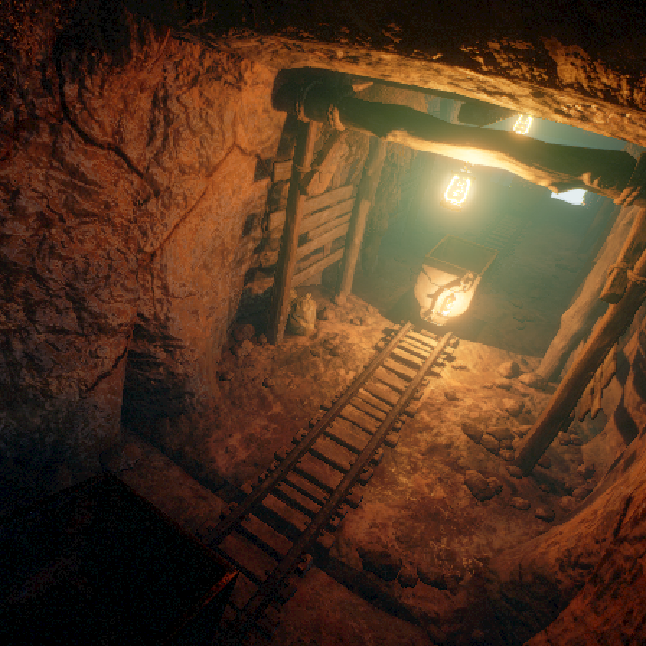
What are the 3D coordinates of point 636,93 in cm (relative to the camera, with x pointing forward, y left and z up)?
(229, -142, 105)

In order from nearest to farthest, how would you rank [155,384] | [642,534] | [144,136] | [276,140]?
1. [642,534]
2. [144,136]
3. [155,384]
4. [276,140]

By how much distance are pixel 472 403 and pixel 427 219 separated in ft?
29.9

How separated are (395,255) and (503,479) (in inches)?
267

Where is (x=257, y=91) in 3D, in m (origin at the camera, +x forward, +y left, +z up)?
(5.47, 0.79, 2.73)

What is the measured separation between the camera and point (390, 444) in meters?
6.46

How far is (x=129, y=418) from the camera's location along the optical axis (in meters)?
5.93

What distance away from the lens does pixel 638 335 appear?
7.57 m

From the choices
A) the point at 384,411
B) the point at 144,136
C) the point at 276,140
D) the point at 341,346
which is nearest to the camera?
the point at 144,136

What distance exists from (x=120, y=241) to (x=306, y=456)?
3.47 metres

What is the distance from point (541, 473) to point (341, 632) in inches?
153

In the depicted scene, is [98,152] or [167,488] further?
[167,488]

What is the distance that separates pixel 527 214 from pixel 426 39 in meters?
15.0

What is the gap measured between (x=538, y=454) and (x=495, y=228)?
10.1 metres

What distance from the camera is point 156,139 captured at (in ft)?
14.9

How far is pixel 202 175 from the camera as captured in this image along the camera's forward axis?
5.15 metres

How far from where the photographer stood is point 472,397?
7.76m

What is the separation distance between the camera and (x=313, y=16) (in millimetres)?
2765

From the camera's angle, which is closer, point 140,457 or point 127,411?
point 140,457

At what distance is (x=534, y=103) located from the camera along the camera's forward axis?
11.0 ft

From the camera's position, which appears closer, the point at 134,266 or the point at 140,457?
the point at 134,266

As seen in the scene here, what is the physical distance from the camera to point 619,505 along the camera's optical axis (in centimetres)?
388

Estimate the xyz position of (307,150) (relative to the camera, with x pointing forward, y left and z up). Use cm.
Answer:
(626, 22, 230)
